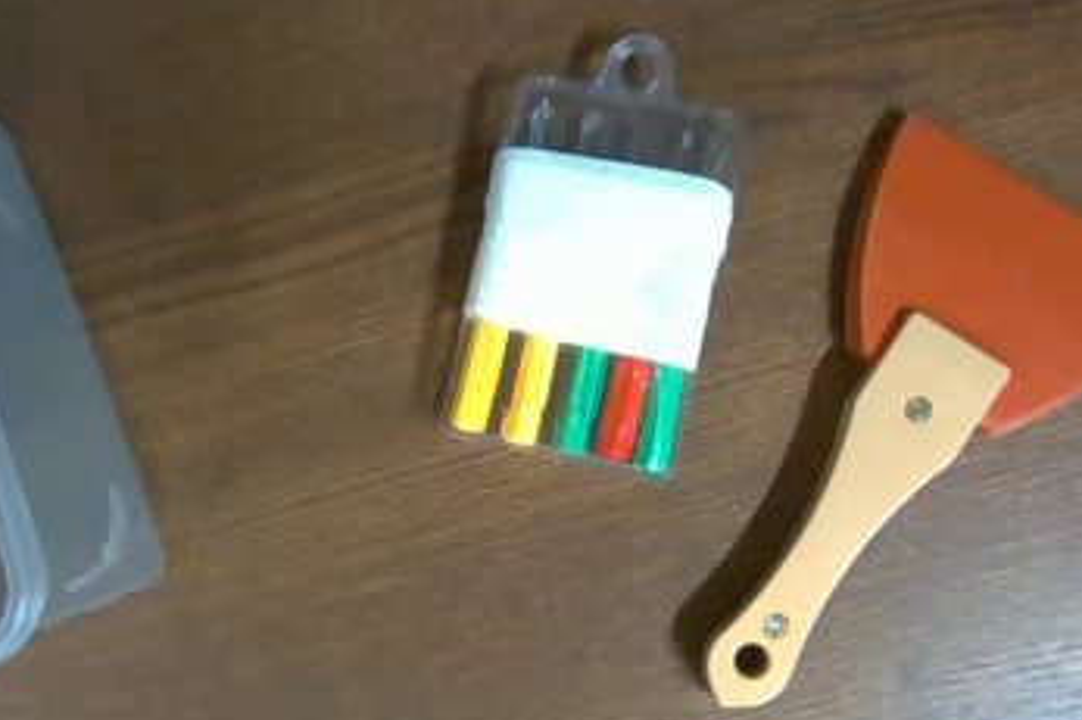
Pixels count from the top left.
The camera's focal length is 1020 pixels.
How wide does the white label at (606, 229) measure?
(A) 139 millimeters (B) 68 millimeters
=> B
